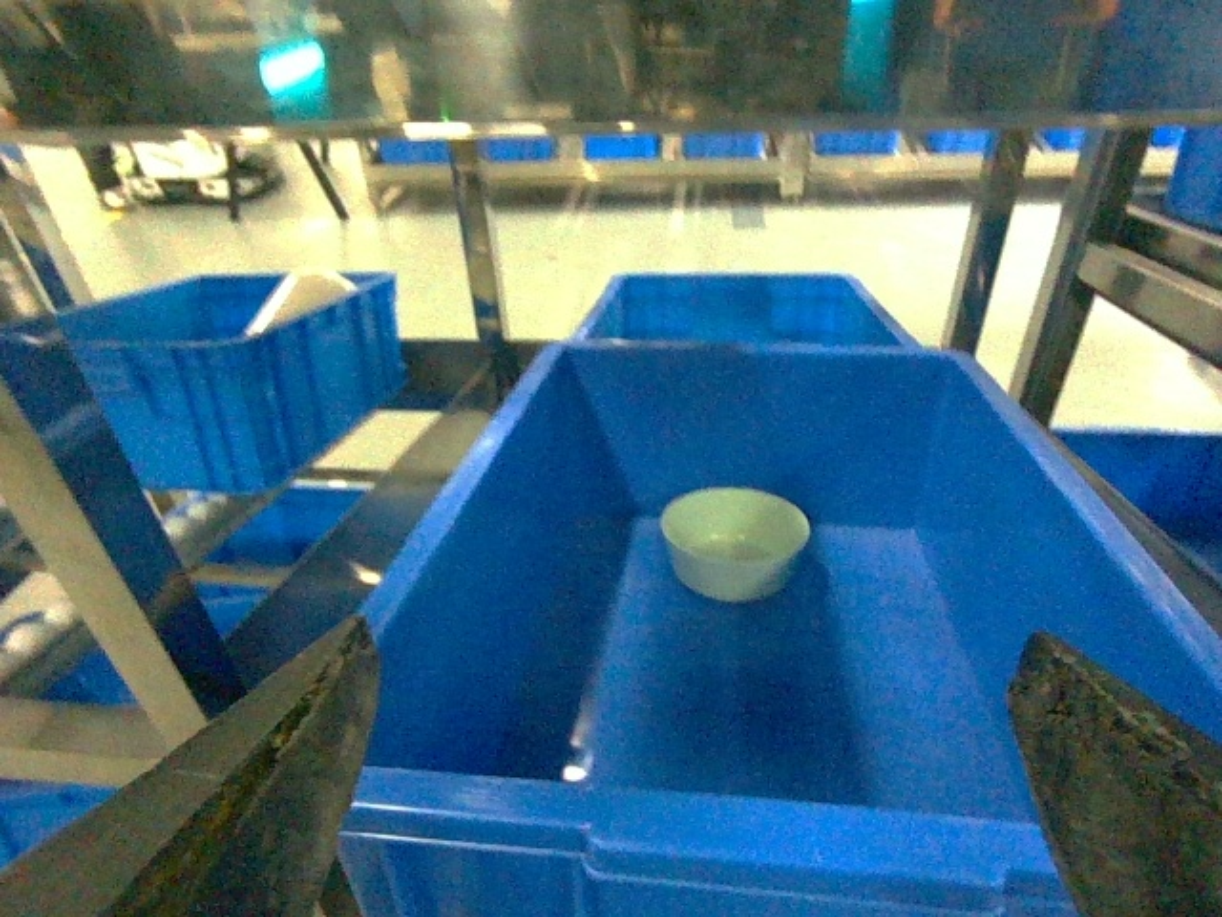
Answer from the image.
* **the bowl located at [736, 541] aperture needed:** 11.3 cm
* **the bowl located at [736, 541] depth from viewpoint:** 67.0 cm
